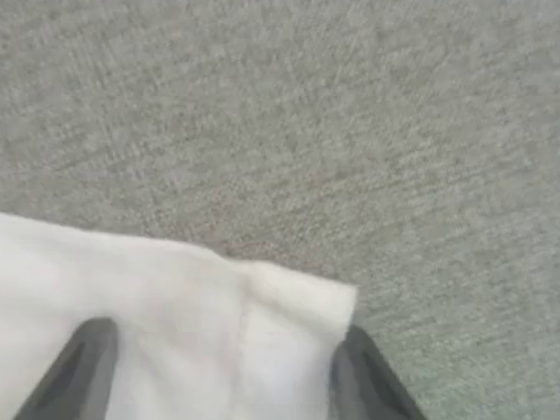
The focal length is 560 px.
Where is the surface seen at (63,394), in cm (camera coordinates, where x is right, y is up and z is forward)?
(-3.4, -2.9, 8.2)

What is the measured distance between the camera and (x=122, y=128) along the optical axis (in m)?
0.119

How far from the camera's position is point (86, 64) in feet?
0.386

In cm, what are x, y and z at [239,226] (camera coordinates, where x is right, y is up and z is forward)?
(-0.8, -0.4, 11.7)

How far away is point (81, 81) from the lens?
0.118 meters

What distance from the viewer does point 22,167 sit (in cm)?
11.7

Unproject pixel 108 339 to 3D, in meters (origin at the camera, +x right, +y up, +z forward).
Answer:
(-0.031, -0.023, 0.097)

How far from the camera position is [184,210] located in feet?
0.389

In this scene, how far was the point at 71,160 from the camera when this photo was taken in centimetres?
11.8

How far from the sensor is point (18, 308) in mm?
99

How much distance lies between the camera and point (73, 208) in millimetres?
117

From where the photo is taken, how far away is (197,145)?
11.8 cm
